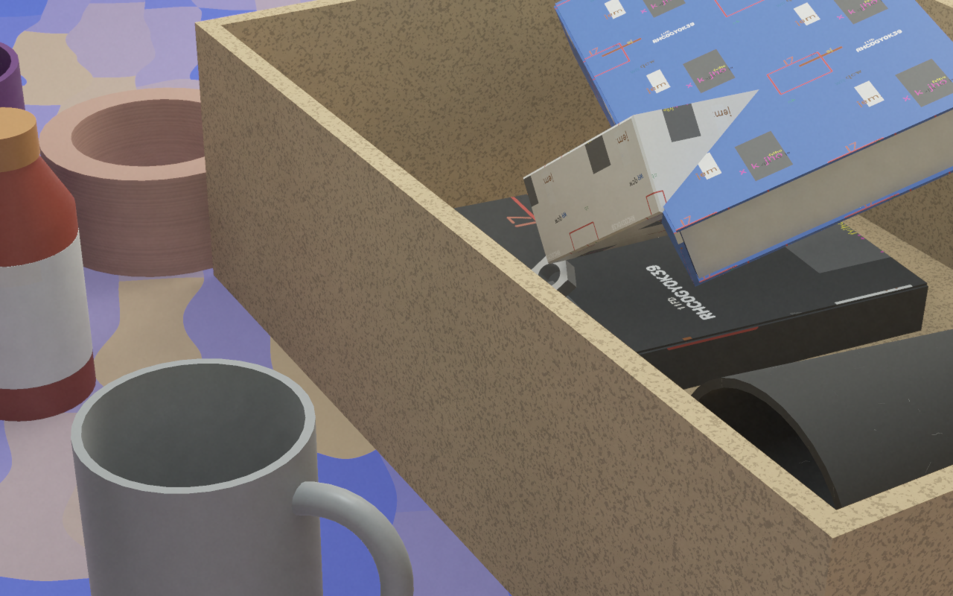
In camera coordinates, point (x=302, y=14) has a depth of 72 cm.
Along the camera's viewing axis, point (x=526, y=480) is 54 cm out.
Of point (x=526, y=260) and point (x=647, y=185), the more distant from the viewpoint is point (x=526, y=260).
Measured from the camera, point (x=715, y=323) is 68 cm away.
